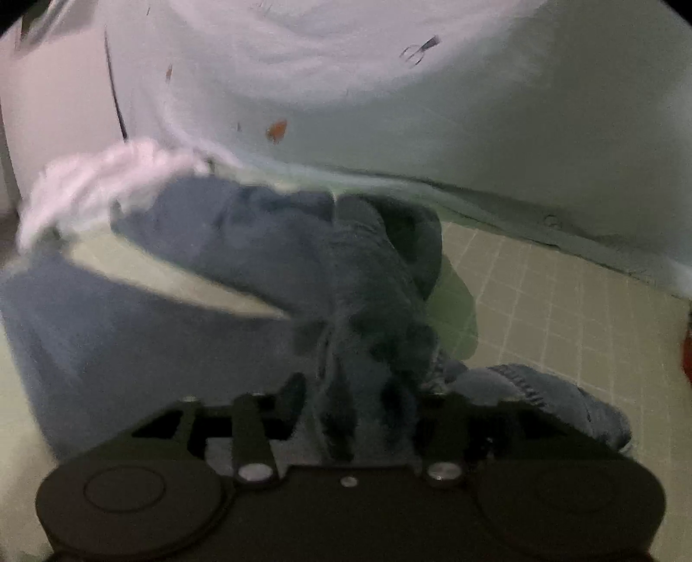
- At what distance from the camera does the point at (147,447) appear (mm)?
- 56 millimetres
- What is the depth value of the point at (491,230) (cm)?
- 37 centimetres
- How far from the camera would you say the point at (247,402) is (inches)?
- 3 inches
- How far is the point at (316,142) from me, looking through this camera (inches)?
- 19 inches
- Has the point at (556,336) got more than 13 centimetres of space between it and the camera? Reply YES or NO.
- YES
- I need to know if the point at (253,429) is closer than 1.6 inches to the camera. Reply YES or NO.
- NO
